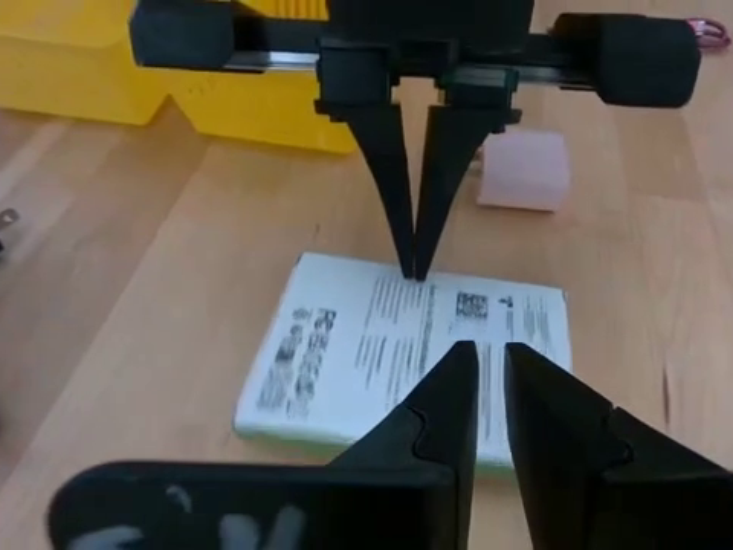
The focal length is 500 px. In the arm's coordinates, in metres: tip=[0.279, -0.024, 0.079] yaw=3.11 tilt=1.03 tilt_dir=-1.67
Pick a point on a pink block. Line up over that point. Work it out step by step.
Pink block: pixel (526, 181)
Spot straight below the gripper: (435, 475)
Offset right in the image ≈ 0.042 m
Offset up in the image ≈ 0.132 m
Image right, in the arm's axes = (cos(yaw), sin(yaw)) = (cos(3.11), sin(3.11)) = (-1.000, 0.032)
Image up, in the arm's axes = (-sin(yaw), cos(yaw)) = (-0.032, -1.000)
Move = offset right · image right + offset up · image up = 0.042 · (-1.000, 0.032) + 0.132 · (-0.032, -1.000) = (-0.046, -0.131) m
New position = tip + move = (0.279, -0.024) + (-0.046, -0.131) = (0.233, -0.155) m
Distance to move = √((-0.046)² + (-0.131)²) = 0.139 m
Lined up already (within 0.02 m)? 0.139 ≥ 0.02, so no
